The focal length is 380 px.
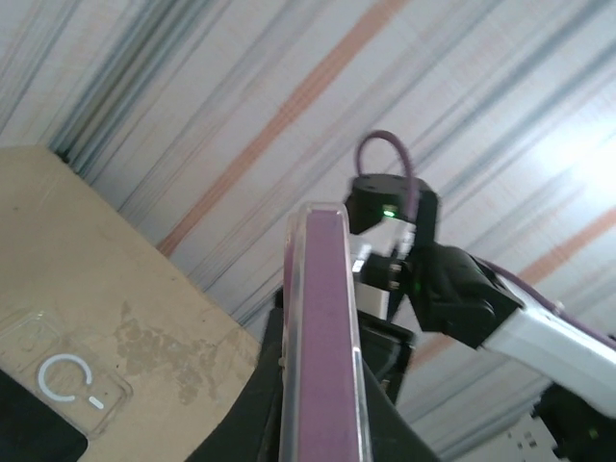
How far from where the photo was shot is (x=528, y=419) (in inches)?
16.16

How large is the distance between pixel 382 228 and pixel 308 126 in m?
0.473

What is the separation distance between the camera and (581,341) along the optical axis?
0.319 m

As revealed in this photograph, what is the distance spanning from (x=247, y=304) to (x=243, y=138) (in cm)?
33.7

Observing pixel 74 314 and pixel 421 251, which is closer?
pixel 421 251

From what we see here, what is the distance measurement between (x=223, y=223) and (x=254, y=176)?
11.4 centimetres

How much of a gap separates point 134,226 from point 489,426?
0.856 metres

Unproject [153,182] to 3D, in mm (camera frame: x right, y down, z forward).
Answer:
(-293, -90, 727)

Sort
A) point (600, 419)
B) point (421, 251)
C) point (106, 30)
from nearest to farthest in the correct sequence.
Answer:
point (421, 251) < point (600, 419) < point (106, 30)

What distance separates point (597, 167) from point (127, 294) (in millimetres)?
794

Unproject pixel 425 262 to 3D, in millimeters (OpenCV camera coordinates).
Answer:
(103, 29, 318)

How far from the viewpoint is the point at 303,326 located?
6.8 cm

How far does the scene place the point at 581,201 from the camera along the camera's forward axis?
25.46 inches

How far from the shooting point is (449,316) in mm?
297

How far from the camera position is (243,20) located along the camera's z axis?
0.624m

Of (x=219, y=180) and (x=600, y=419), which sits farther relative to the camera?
(x=219, y=180)

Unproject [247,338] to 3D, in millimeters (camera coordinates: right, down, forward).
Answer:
(-107, 208, 710)

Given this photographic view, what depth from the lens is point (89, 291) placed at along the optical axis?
1.711ft

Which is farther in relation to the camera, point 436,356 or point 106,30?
point 436,356

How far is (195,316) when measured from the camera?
0.647 metres

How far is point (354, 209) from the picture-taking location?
11.60 inches

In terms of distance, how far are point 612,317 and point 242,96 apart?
0.799 meters

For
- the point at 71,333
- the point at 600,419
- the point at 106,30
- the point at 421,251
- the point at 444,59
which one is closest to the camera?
the point at 421,251
